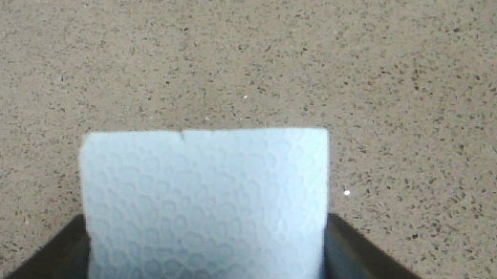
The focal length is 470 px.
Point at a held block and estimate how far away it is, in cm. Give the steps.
Location: (203, 245)
Edge pixels: (89, 257), (323, 257)
Size in the image = 323 - 89 = 234 px
True size ≈ 5.1 cm
Depth = focal length · true size / size in the image = 470 · 5.1 / 234 = 10.2 cm
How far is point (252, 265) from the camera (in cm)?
9.9
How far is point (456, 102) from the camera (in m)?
0.270
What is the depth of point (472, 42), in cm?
28.3
